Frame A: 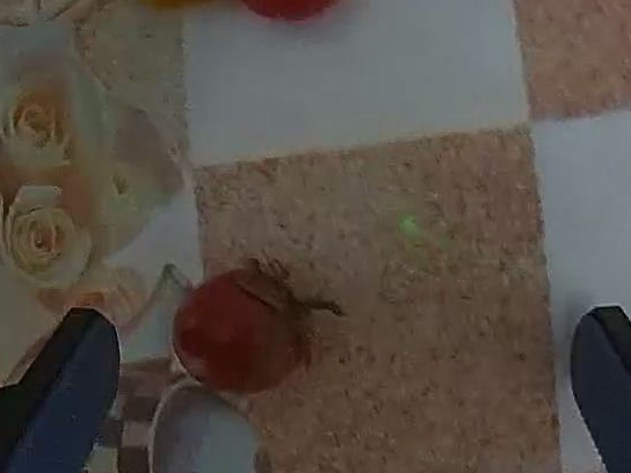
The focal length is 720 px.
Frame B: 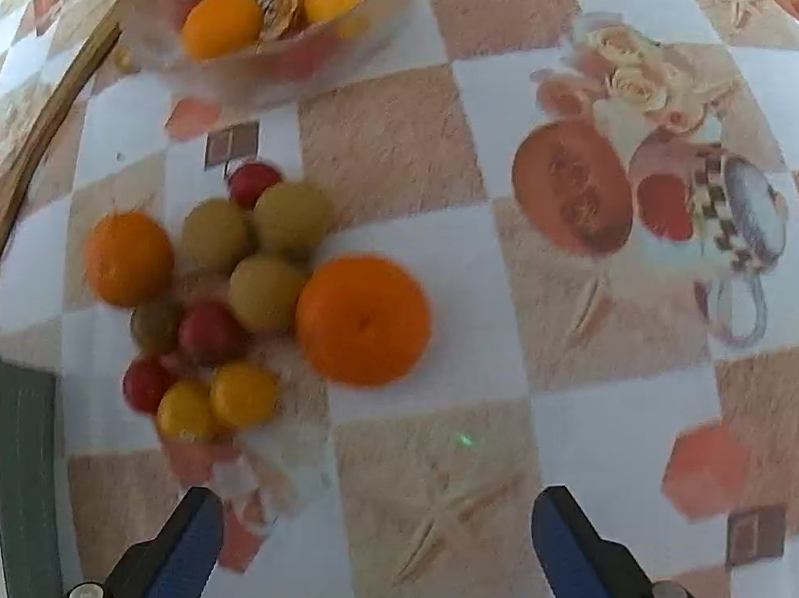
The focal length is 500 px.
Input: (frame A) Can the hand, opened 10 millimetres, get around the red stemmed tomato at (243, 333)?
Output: no
